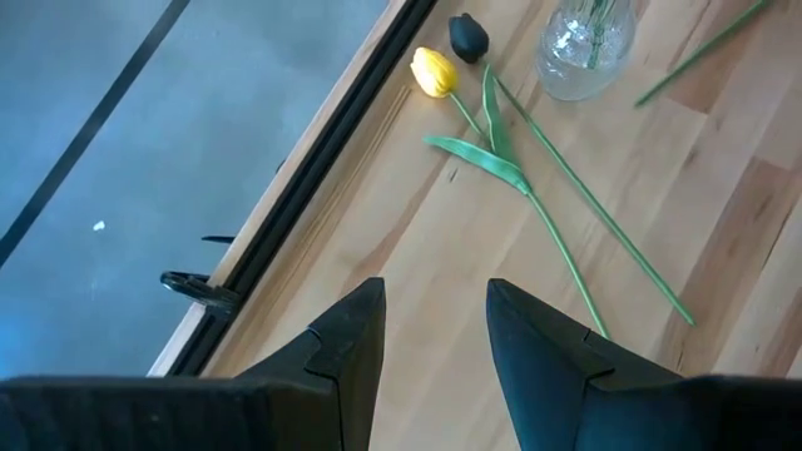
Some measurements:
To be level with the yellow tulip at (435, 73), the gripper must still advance 30 cm.
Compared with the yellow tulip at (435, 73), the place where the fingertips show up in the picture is lower.
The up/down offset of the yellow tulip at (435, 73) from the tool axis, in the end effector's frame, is 6 cm up.
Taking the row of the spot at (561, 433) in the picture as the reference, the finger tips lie above it.
